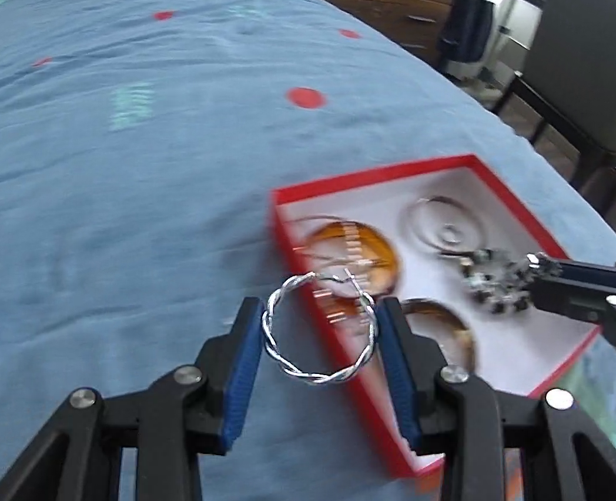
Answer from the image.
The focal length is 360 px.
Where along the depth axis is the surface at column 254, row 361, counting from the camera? 107 millimeters
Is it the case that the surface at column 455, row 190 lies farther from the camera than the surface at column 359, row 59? Nope
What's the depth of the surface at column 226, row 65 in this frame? 422 millimeters
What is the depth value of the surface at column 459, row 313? 247 millimeters
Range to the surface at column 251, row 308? 115 millimeters
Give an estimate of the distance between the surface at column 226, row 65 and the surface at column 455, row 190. 327 millimeters
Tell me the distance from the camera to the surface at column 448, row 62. 1655 millimeters
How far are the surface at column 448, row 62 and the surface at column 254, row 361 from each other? 2025 millimeters
